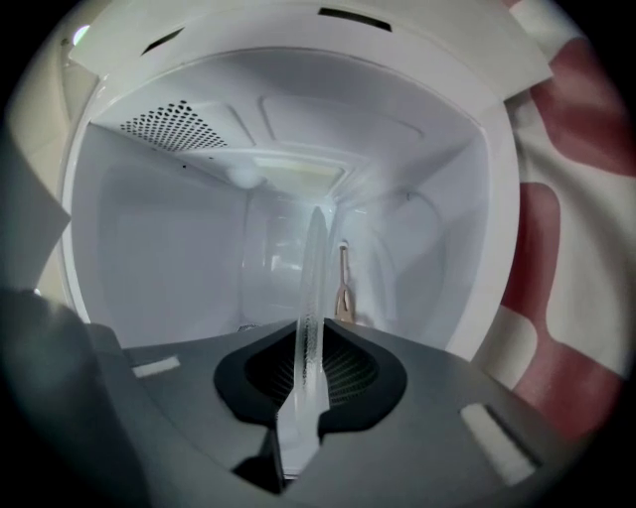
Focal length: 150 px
[request] Which is further into the scene, the spot at 284,168 or the spot at 355,307?
[reply] spot at 355,307
[request] What depth would a depth sensor at the camera report for the spot at 211,278 (metres)? Leave out the unit.
[reply] 0.189
[request] Depth of the spot at 252,226 from the viewer (metres)? Leave out the unit.
[reply] 0.287
[request] Please tell me whether the spot at 253,286 or the spot at 409,324 is farther from the camera.
[reply] spot at 253,286
[request] Looking at this photo, what's the depth of the spot at 205,141 (metres)? Leave out the unit.
[reply] 0.062
